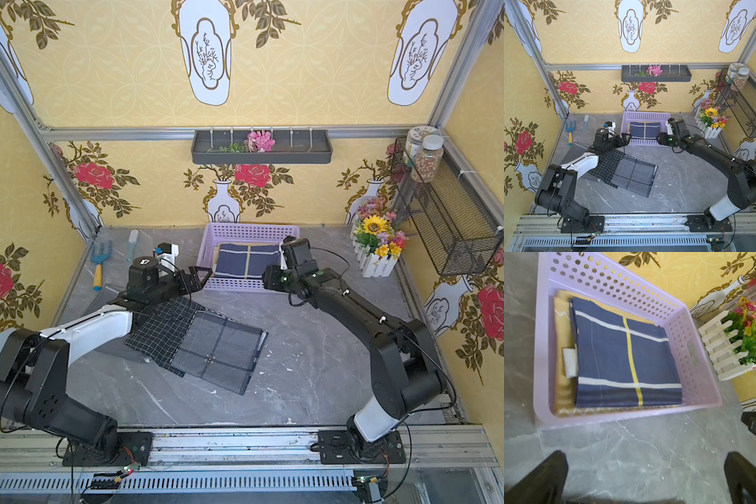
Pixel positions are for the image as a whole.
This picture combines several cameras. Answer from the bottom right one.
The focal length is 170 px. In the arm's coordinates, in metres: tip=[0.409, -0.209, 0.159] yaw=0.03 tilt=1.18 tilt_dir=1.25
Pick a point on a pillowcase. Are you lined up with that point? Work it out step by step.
Pillowcase: at (622, 356)
Going straight down, the gripper lands at: (558, 472)
Error right in the picture ≈ 0.053 m
Error up in the picture ≈ 0.163 m
Picture right, in the arm's axes = (cos(yaw), sin(yaw)) = (cos(0.03), sin(0.03)) = (1.000, 0.030)
Picture up, in the arm's axes = (-sin(yaw), cos(yaw)) = (-0.030, 1.000)
Move = error right × picture right + error up × picture up = 0.053 × (1.000, 0.030) + 0.163 × (-0.030, 1.000) = (0.048, 0.165) m
Goal = tip + move = (0.409, -0.209) + (0.048, 0.165) = (0.457, -0.044) m
Distance to move = √(0.048² + 0.165²) = 0.172 m
Lined up (within 0.02 m)? 0.172 ≥ 0.02, so no
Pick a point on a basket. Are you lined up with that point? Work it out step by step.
Basket: at (542, 350)
Going straight down, the gripper lands at: (558, 472)
Error right in the picture ≈ -0.062 m
Error up in the picture ≈ 0.087 m
Picture right, in the arm's axes = (cos(yaw), sin(yaw)) = (cos(0.03), sin(0.03)) = (1.000, 0.030)
Picture up, in the arm's axes = (-sin(yaw), cos(yaw)) = (-0.030, 1.000)
Move = error right × picture right + error up × picture up = -0.062 × (1.000, 0.030) + 0.087 × (-0.030, 1.000) = (-0.065, 0.085) m
Goal = tip + move = (0.409, -0.209) + (-0.065, 0.085) = (0.344, -0.124) m
Distance to move = √((-0.065)² + 0.085²) = 0.107 m
Lined up (within 0.02 m)? 0.107 ≥ 0.02, so no
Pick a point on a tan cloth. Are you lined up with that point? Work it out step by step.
Tan cloth: at (562, 329)
Going straight down, the gripper lands at: (558, 472)
Error right in the picture ≈ -0.047 m (as if seen from straight overhead; perspective puts the point's pixel right of the landing spot)
Error up in the picture ≈ 0.163 m
Picture right, in the arm's axes = (cos(yaw), sin(yaw)) = (cos(0.03), sin(0.03)) = (1.000, 0.030)
Picture up, in the arm's axes = (-sin(yaw), cos(yaw)) = (-0.030, 1.000)
Move = error right × picture right + error up × picture up = -0.047 × (1.000, 0.030) + 0.163 × (-0.030, 1.000) = (-0.052, 0.162) m
Goal = tip + move = (0.409, -0.209) + (-0.052, 0.162) = (0.357, -0.047) m
Distance to move = √((-0.052)² + 0.162²) = 0.170 m
Lined up (within 0.02 m)? 0.170 ≥ 0.02, so no
